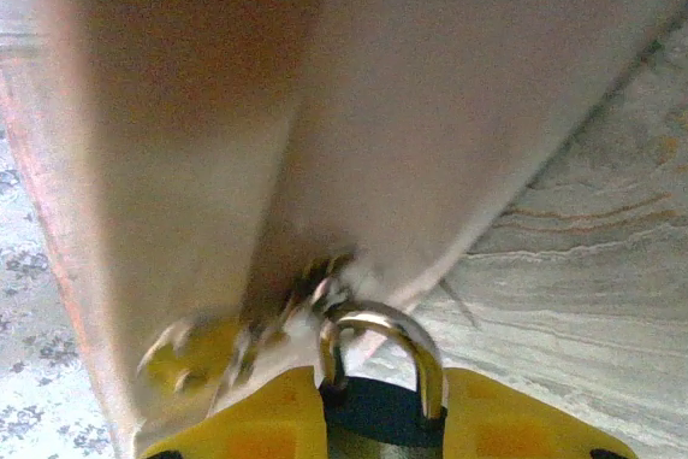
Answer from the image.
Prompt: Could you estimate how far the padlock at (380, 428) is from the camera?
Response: 8.3 centimetres.

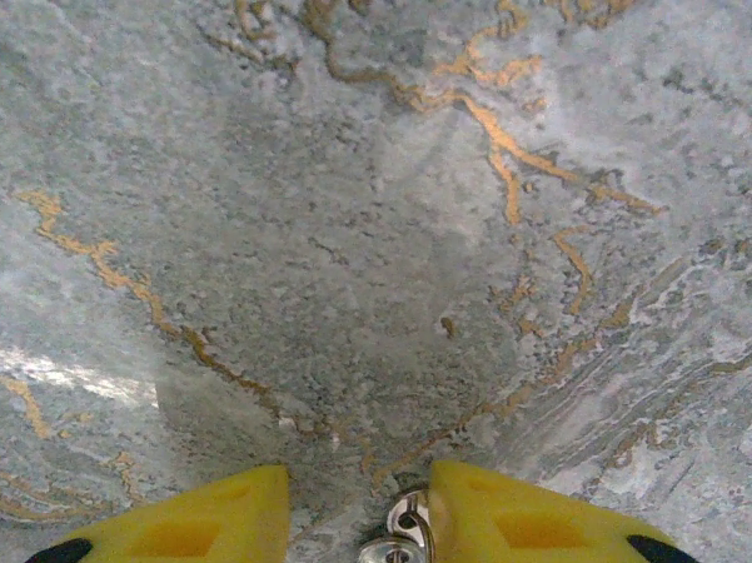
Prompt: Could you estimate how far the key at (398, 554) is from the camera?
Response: 10.1 centimetres.

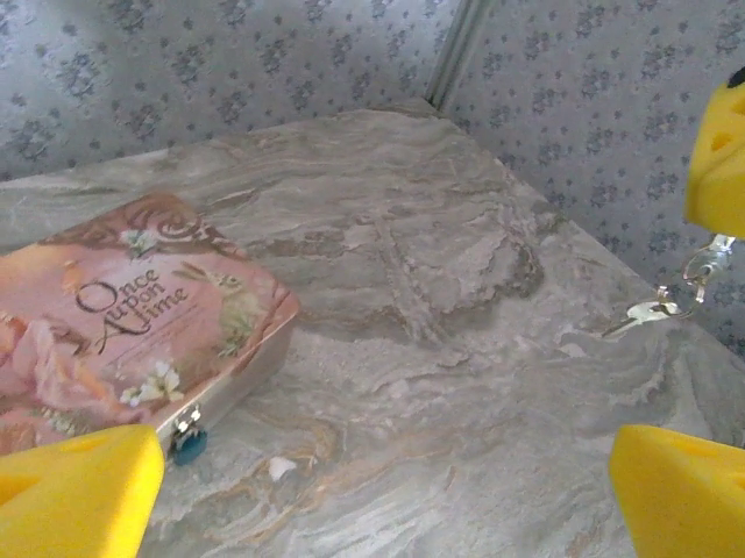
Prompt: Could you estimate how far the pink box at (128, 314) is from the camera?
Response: 32.6 centimetres.

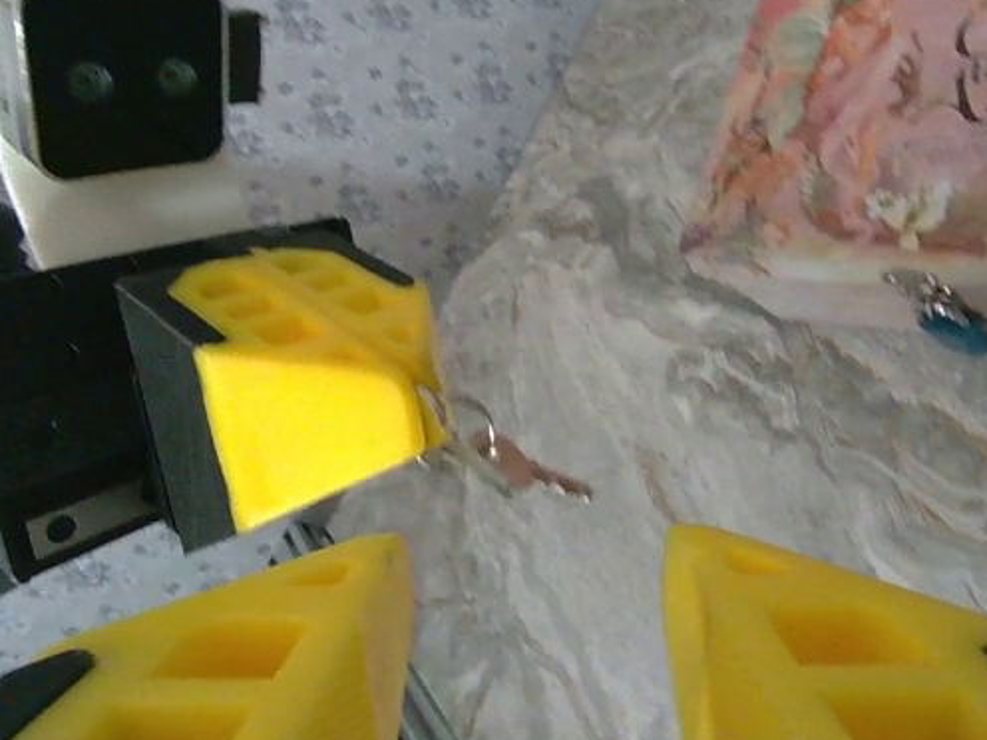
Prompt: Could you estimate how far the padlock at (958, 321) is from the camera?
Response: 32.3 centimetres.

